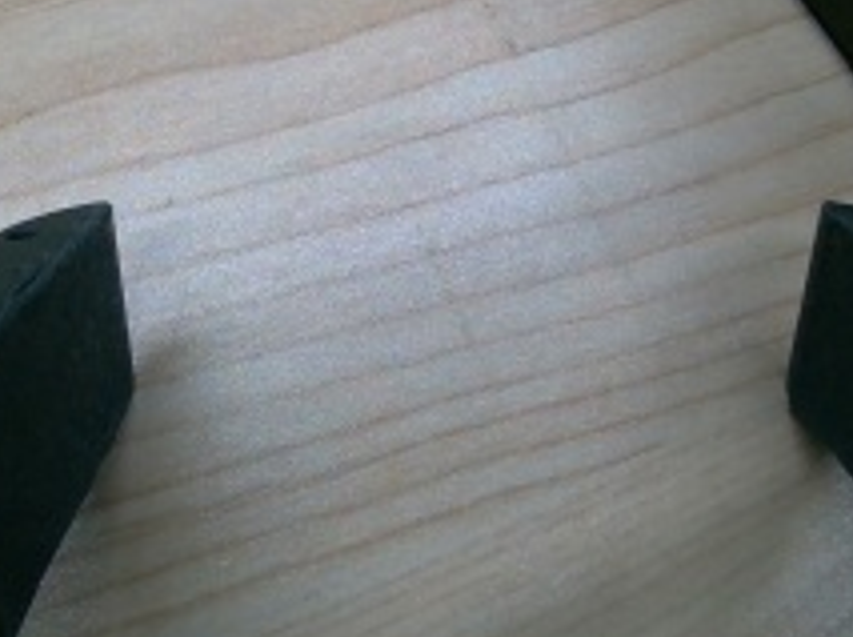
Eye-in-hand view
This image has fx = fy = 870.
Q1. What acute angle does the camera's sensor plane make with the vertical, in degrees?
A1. 68 degrees

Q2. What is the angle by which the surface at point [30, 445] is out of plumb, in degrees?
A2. 7 degrees

